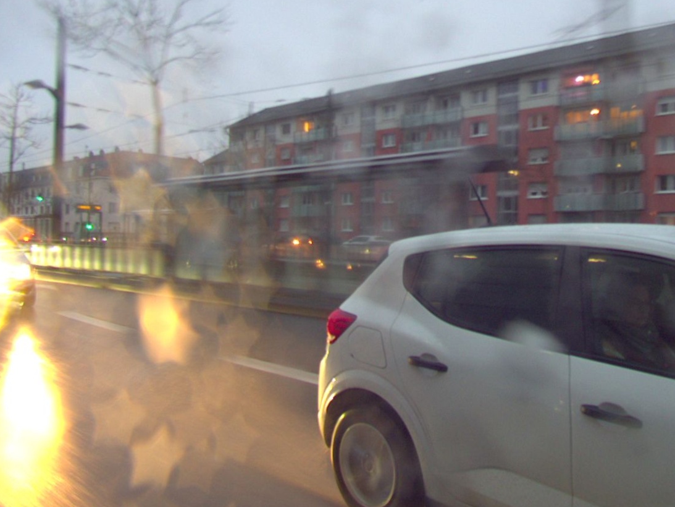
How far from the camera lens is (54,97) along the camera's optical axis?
2175 centimetres

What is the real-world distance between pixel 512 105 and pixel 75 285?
41.7 meters

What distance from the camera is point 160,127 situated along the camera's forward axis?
59.2 ft

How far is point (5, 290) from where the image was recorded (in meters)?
13.0

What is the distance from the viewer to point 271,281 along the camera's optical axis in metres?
13.8

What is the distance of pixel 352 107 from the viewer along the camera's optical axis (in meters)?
61.6

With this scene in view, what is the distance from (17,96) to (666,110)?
37.9 meters

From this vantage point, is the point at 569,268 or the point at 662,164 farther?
the point at 662,164

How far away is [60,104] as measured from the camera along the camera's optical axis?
21778 mm

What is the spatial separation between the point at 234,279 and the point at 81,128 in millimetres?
11642

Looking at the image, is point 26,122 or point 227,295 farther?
point 26,122

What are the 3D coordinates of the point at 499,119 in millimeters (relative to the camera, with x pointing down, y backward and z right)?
(-10862, -49516, 13520)

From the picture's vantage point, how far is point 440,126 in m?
54.4

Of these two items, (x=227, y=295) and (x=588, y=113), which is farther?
(x=588, y=113)

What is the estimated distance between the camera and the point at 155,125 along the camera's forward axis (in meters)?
18.1

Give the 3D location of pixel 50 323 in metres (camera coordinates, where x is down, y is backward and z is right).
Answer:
(1.09, -10.89, -4.61)

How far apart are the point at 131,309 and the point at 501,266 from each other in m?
10.6

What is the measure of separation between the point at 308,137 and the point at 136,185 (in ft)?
82.6

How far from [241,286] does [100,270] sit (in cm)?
609

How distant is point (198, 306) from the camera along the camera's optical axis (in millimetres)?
12473

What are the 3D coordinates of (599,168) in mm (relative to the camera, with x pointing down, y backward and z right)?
(-5950, -42433, 19015)

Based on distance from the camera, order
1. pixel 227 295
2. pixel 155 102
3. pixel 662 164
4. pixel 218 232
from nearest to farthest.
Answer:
pixel 227 295, pixel 218 232, pixel 155 102, pixel 662 164

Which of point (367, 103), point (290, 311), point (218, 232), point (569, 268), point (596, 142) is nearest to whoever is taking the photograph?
point (569, 268)
